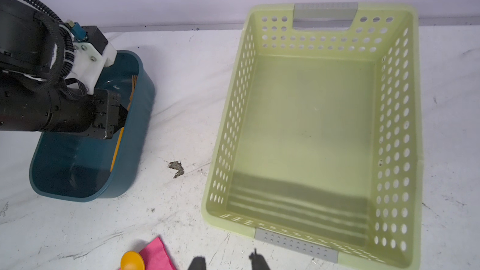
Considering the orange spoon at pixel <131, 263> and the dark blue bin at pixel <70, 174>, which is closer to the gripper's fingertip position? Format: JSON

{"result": "orange spoon"}

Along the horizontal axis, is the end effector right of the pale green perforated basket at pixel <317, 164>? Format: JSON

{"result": false}

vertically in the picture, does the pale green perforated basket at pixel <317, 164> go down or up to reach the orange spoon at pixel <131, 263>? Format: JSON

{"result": "down"}

